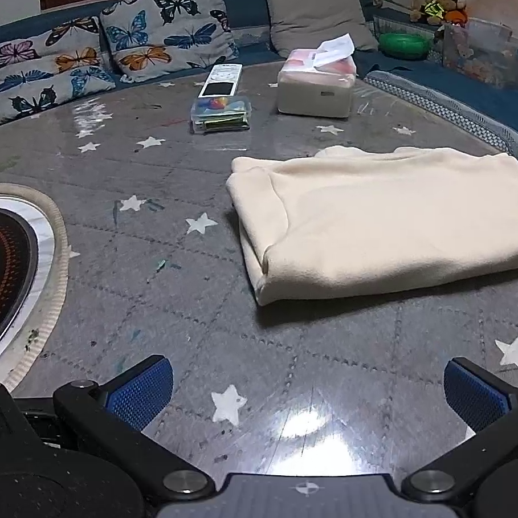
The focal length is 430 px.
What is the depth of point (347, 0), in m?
2.15
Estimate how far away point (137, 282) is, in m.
0.26
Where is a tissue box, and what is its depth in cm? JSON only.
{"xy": [308, 92], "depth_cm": 46.6}
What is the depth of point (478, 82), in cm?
180.5
